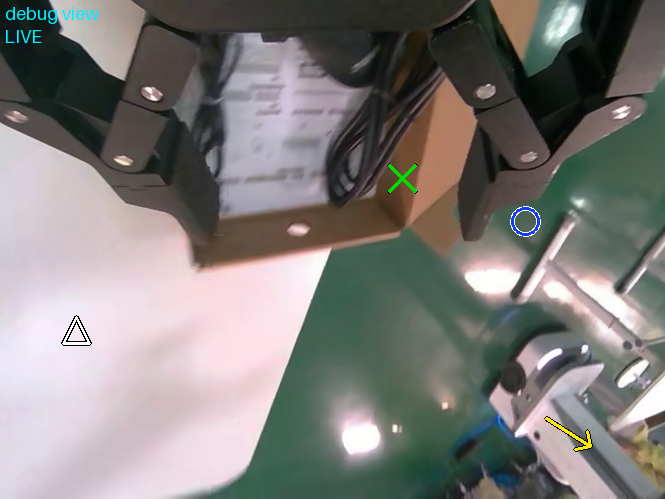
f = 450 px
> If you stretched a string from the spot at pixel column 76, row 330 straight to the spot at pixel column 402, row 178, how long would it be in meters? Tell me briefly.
Roughly 0.31 m.
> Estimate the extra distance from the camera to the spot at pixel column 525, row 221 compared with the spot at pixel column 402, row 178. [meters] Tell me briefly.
1.45 m more distance.
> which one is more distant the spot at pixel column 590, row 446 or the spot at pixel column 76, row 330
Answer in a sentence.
That would be the spot at pixel column 590, row 446.
